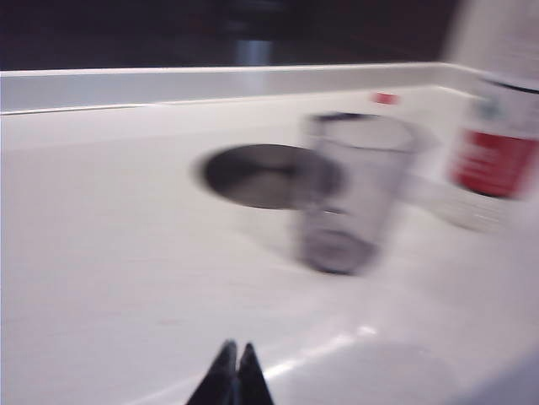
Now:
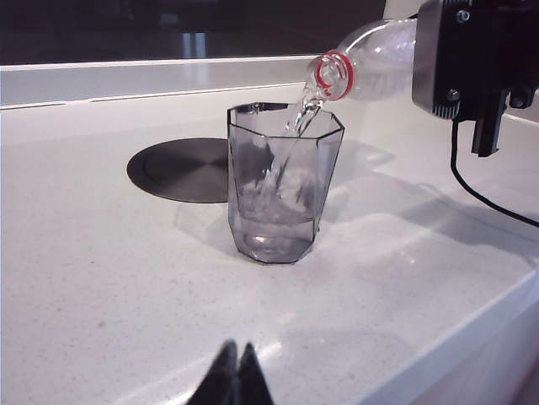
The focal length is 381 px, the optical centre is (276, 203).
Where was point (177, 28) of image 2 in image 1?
[244, 35]
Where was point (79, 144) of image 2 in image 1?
[150, 145]
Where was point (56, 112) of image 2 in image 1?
[130, 114]
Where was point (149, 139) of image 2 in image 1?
[215, 143]
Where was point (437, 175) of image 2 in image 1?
hidden
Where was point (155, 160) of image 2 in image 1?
[220, 163]
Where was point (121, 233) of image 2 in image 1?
[188, 232]
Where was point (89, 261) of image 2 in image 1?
[158, 257]
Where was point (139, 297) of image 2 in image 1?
[204, 297]
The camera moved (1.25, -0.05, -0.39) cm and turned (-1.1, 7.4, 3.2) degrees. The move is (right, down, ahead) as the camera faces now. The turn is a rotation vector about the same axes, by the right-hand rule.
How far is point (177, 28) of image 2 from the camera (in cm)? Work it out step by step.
In image 1: (244, 35)
Lens distortion: small
Without the rotation = (244, 35) rotated by (1.1, -7.4, -3.2) degrees = (183, 26)
Parallax in x = 183 - 177 = 6 px, too small to triangulate
Depth ≈ 66.7 cm
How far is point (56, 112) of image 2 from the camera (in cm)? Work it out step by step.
In image 1: (130, 114)
Lens distortion: small
Without the rotation = (130, 114) rotated by (1.1, -7.4, -3.2) degrees = (64, 111)
Parallax in x = 64 - 56 = 8 px, too small to triangulate
Depth ≈ 54.1 cm
